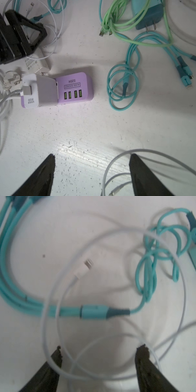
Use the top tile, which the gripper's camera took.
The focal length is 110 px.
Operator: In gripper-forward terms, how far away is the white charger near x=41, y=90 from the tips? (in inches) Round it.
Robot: 4 in.
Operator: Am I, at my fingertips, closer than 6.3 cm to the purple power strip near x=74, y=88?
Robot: No.
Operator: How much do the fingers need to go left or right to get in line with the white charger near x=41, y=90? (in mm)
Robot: 80 mm to the left.
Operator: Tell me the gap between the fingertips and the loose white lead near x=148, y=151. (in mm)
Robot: 140 mm.
